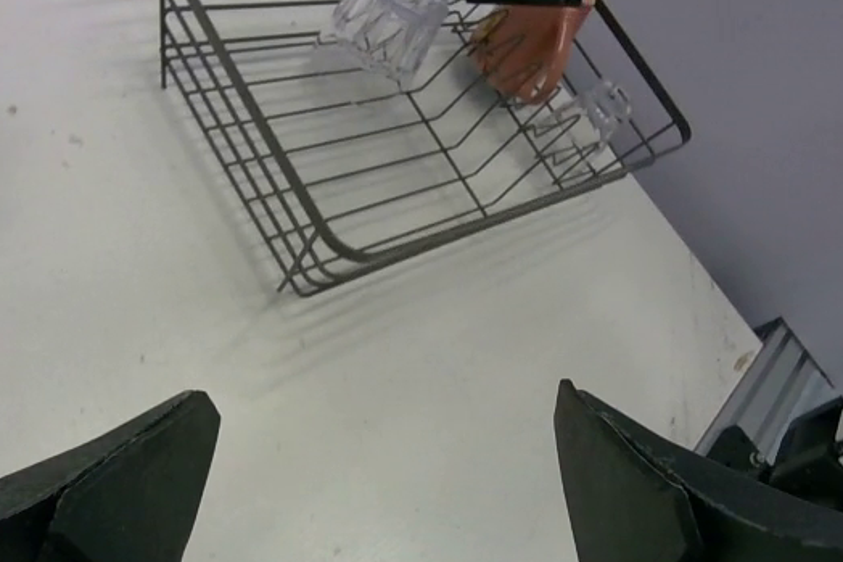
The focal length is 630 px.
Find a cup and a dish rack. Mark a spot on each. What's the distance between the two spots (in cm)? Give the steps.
Cup: pixel (522, 45), depth ≈ 55.4 cm
Dish rack: pixel (357, 174), depth ≈ 50.1 cm
Offset across the image ≈ 19.0 cm
Depth offset = 55.4 - 50.1 = 5.3 cm
Straight-line distance = √(offset across the image² + depth offset²) = √(19.0² + 5.3²) = 19.7 cm
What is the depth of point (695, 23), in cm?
64.1
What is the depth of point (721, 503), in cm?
8.0
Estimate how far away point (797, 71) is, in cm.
60.3
